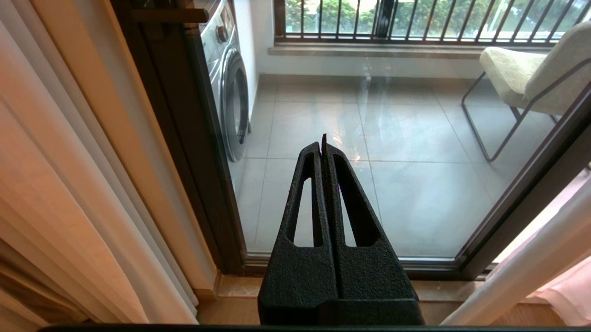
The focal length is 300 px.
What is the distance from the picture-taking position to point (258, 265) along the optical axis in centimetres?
112.9

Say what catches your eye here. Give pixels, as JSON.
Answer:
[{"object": "pale chair", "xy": [531, 69]}]
